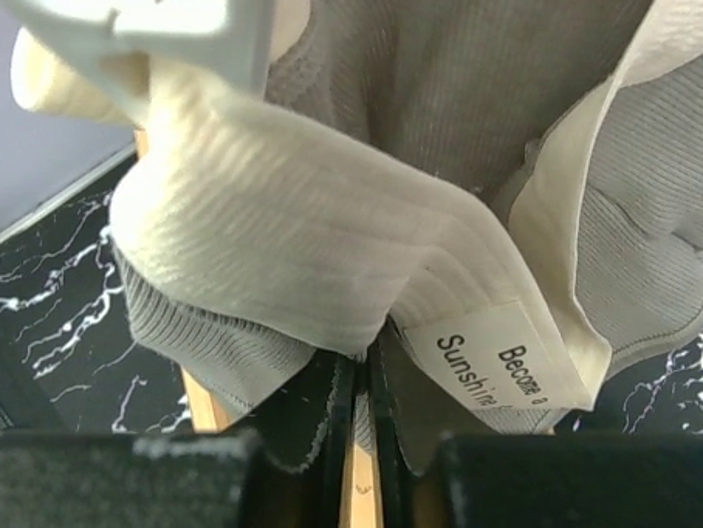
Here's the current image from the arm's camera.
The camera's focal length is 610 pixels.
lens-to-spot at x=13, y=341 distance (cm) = 52
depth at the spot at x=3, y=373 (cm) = 51
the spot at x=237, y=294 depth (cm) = 10
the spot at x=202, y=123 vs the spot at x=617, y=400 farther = spot at x=617, y=400
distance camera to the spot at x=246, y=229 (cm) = 9
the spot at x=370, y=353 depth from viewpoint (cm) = 12
